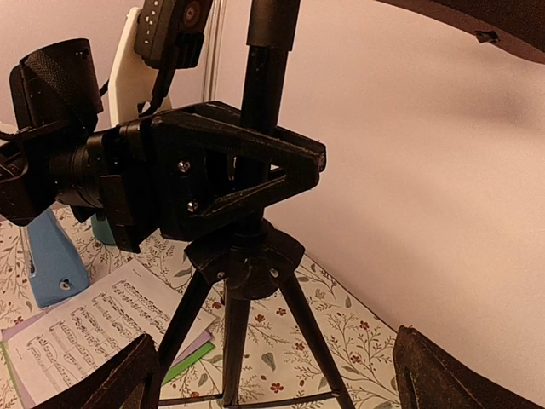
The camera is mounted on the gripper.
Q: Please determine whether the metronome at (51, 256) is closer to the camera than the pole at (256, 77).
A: No.
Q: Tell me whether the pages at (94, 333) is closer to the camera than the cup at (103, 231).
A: Yes.
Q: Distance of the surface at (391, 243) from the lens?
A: 44.6 cm.
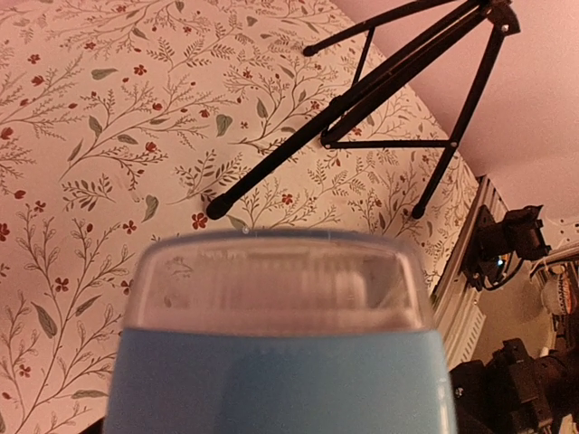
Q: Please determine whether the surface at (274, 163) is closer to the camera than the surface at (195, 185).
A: Yes.
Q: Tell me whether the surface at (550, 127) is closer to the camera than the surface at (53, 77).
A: No.
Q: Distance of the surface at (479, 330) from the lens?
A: 44.4 cm.
